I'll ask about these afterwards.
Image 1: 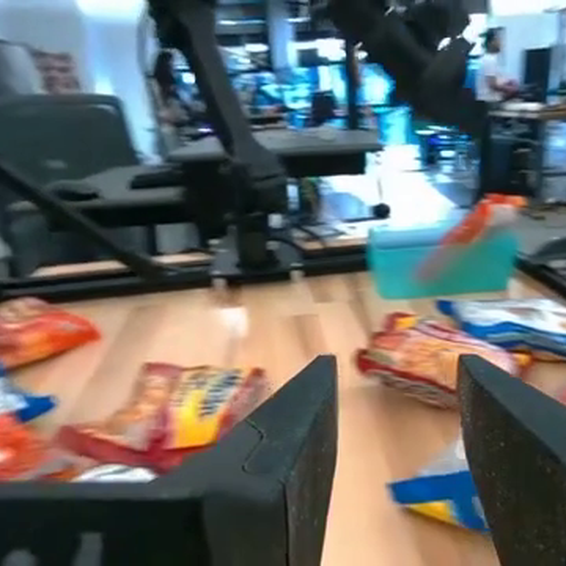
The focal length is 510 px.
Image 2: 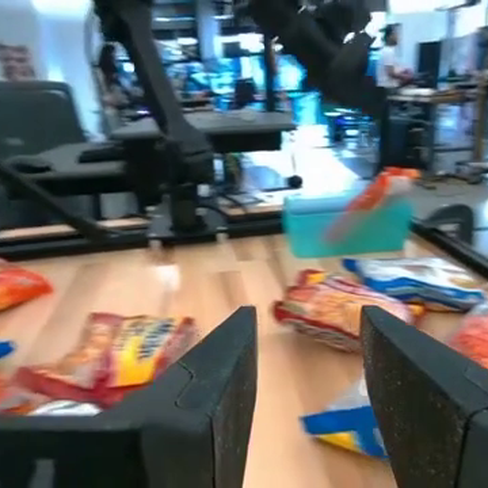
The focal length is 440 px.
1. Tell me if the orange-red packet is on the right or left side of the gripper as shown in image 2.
right
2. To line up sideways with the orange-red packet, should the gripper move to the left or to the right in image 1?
right
